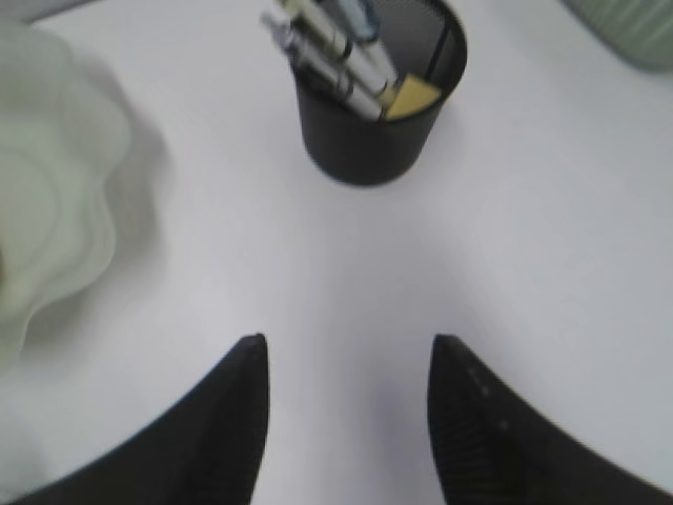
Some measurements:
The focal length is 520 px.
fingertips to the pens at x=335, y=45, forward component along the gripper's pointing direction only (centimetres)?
15.3
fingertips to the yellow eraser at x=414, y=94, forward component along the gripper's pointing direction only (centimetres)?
16.2
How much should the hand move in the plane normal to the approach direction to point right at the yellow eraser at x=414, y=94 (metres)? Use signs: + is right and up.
0.035, 0.046
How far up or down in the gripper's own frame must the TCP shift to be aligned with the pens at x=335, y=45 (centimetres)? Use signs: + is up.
6.8
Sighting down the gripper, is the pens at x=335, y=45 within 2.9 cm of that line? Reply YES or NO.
NO
